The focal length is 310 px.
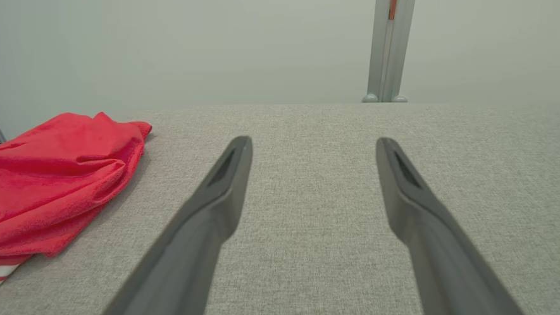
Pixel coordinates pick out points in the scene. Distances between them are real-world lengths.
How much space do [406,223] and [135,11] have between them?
74.3cm

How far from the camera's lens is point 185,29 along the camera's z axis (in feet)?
2.19

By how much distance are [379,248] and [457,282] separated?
0.17 meters

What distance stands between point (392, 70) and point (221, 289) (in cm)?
63.3

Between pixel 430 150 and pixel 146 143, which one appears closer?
pixel 430 150

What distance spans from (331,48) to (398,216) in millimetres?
652

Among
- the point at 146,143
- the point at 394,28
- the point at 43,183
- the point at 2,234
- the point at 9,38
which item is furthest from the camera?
the point at 9,38

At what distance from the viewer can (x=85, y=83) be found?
2.486 ft

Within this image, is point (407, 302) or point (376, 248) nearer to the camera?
point (407, 302)

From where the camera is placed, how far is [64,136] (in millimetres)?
310

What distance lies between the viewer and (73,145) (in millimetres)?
299

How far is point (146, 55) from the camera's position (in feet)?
2.33

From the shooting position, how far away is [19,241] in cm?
23.0

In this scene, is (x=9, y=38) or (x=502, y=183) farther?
(x=9, y=38)

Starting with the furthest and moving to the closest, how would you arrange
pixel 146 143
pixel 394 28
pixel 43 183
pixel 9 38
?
pixel 9 38
pixel 394 28
pixel 146 143
pixel 43 183

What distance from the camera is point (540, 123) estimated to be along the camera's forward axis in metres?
0.35

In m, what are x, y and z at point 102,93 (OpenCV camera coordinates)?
(-0.433, -0.157, 0.772)

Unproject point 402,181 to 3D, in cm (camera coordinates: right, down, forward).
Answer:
(3.5, 0.7, 8.6)

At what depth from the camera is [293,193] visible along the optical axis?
27.7 cm

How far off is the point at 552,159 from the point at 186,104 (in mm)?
717

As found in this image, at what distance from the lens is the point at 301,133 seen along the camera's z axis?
0.36 m

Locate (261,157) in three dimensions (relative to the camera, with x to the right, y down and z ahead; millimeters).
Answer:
(-19, 0, 323)

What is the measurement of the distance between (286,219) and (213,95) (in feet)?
1.87
